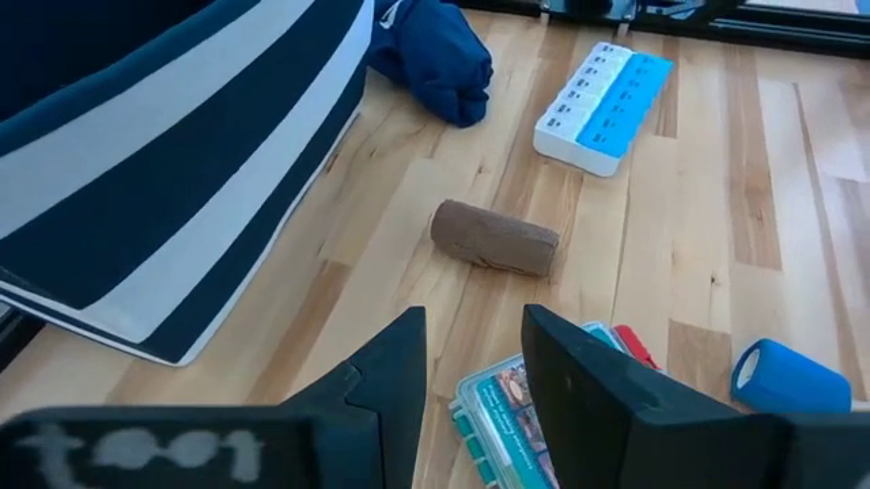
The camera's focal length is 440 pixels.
[INFO] the box near (510, 413) left/right of gripper: right
[INFO] the box near (510, 413) ahead of fingertips along the approach axis: 0.123 m
